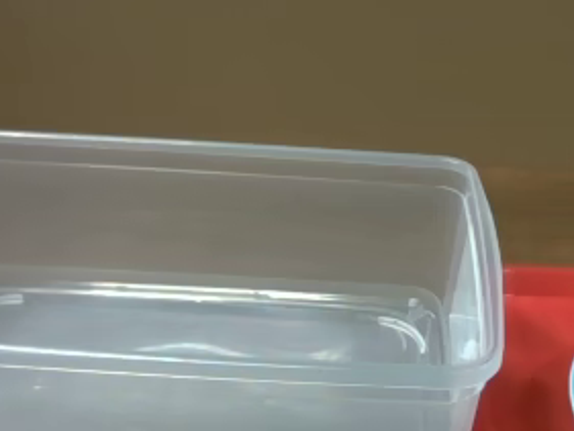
Find the difference in distance from the camera, the spot at (511, 58) versus the spot at (131, 193). I need it in mm.
Answer:
~152 mm
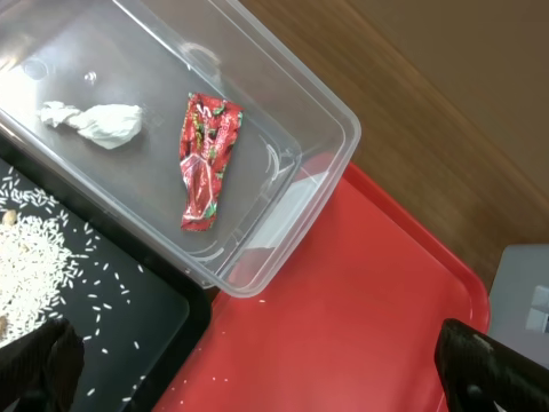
Find the difference in distance from the camera, the spot at (325, 361) versus the spot at (41, 396). I need it in mm.
Answer:
~291 mm
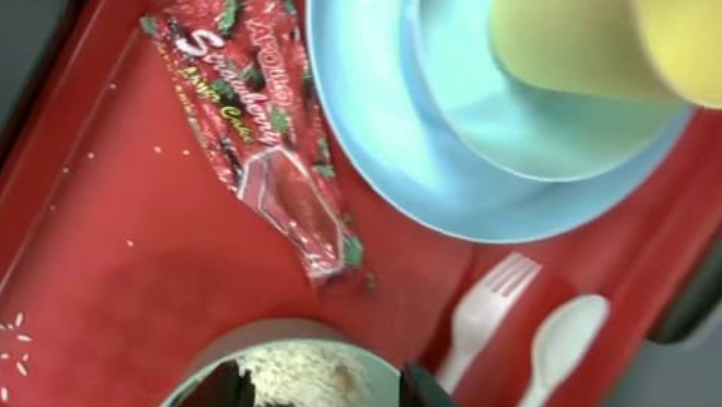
Find the difference in distance from the camera, the spot at (599, 242) versus the spot at (287, 205). I need it in mm.
Answer:
~57 mm
